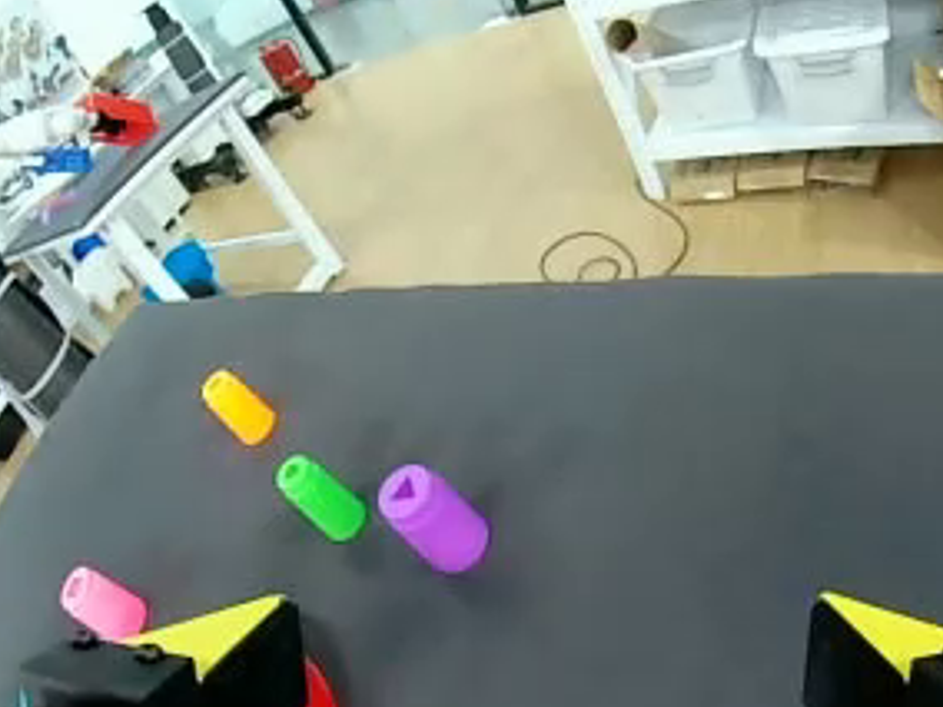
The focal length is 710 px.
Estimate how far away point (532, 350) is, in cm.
44.5
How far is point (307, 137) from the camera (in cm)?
348.7
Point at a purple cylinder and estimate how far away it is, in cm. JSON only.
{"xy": [436, 522], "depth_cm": 33.3}
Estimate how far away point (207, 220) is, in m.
3.21
